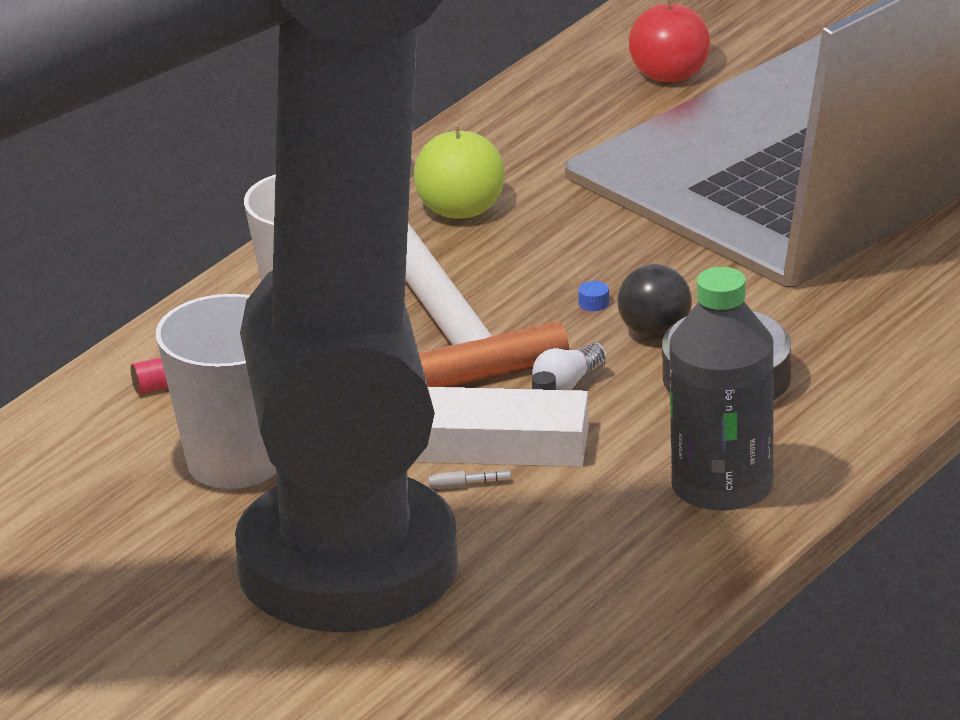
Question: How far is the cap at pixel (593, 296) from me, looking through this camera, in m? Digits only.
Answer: 2.96

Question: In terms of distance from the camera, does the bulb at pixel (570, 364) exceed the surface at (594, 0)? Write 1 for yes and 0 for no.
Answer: 0

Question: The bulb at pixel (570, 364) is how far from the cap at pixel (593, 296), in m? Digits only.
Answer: 0.11

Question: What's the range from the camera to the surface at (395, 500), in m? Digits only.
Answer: 2.66

